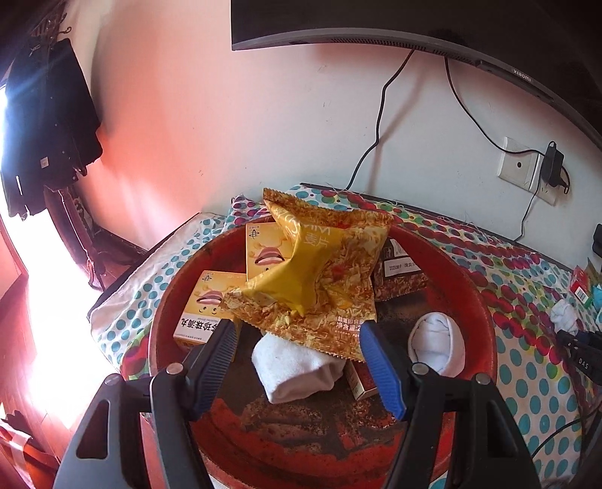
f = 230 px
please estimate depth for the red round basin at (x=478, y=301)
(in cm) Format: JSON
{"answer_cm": 18.6}
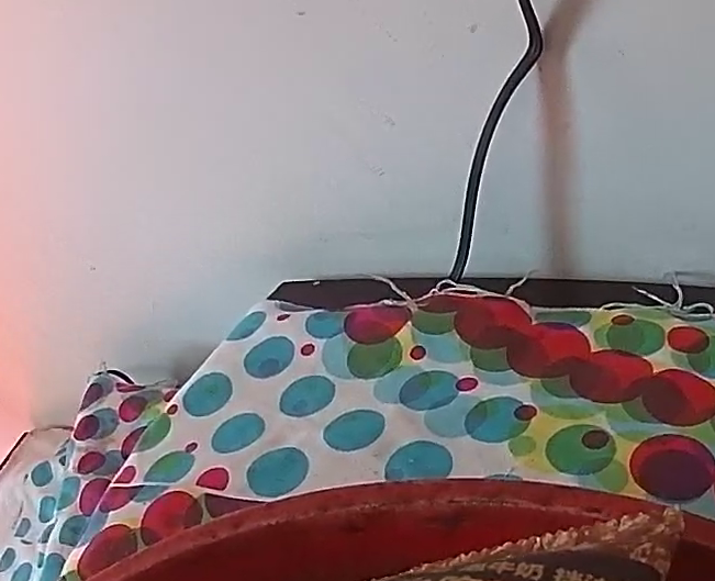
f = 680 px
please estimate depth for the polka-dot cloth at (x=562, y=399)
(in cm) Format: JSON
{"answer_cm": 24.4}
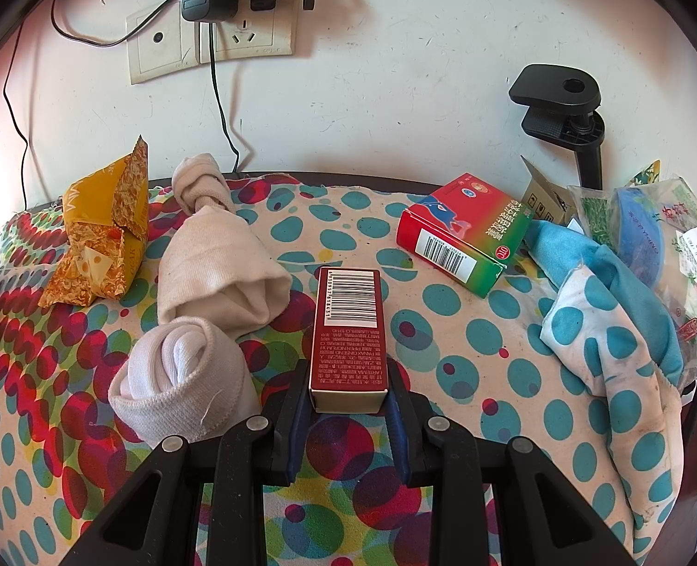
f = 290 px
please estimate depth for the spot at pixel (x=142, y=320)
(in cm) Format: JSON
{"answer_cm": 13.7}
